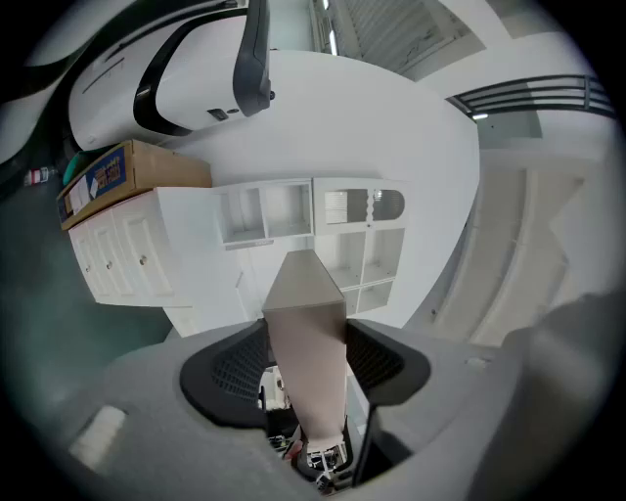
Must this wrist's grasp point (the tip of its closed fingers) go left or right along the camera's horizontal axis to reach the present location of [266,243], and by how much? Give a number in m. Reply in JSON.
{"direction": "left", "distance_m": 0.279}

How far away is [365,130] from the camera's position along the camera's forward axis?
2.804 ft

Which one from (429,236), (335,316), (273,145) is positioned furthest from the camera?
(429,236)

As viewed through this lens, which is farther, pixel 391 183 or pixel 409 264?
pixel 409 264

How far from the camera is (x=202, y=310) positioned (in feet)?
1.576

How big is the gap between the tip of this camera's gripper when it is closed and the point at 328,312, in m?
0.008

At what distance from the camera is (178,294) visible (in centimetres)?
39.0

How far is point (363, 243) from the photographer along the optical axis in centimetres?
93.3

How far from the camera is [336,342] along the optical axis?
11.0 cm

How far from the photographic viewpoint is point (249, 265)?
3.463ft

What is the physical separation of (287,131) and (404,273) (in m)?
1.666

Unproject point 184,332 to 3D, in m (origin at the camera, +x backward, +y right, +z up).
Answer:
(-0.443, -0.526, -0.338)

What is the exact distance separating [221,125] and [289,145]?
1.524ft

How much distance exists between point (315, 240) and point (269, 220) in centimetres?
36.6

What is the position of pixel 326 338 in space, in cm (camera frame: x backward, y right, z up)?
(-10.9, 1.1, -7.2)

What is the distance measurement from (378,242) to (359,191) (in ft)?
1.989

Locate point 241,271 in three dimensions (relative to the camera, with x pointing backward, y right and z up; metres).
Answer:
(-1.032, -0.535, -0.163)

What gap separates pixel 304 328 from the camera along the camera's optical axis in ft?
0.351

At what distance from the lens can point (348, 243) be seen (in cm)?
113.1

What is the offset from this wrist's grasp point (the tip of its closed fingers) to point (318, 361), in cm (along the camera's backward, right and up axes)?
(-0.2, -0.3, -4.5)

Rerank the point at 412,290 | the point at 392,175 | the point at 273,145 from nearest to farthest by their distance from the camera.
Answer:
1. the point at 273,145
2. the point at 392,175
3. the point at 412,290

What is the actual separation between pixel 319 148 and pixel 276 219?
1.838 ft

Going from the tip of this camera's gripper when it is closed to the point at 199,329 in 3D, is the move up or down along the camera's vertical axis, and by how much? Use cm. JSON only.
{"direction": "down", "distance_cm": 25.9}

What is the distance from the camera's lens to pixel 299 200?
0.974 meters

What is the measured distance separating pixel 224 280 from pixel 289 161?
811mm

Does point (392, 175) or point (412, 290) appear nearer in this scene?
point (392, 175)

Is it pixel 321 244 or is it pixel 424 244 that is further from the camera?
pixel 424 244
